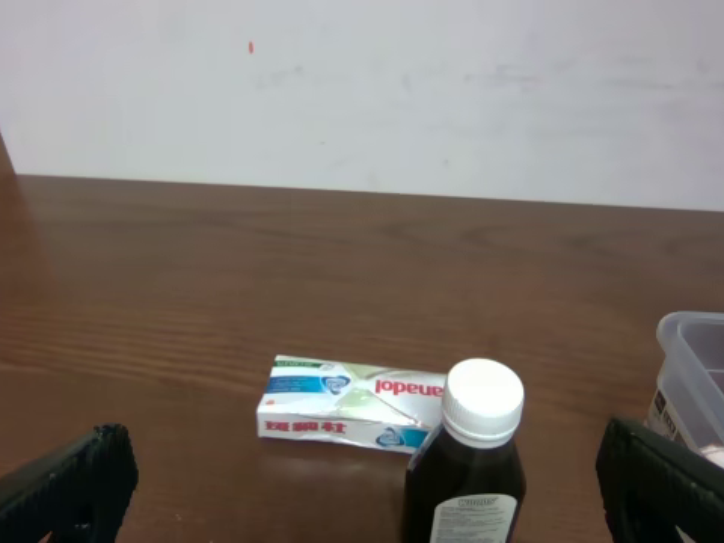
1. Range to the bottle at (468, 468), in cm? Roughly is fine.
About 19 centimeters.
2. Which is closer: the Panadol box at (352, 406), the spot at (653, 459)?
The spot at (653, 459).
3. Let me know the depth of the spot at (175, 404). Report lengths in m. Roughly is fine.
About 0.32 meters.
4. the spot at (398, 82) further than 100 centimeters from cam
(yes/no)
No.
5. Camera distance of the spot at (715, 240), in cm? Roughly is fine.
About 53 centimeters.
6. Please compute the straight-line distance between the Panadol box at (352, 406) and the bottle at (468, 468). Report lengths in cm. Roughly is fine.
About 10 centimeters.
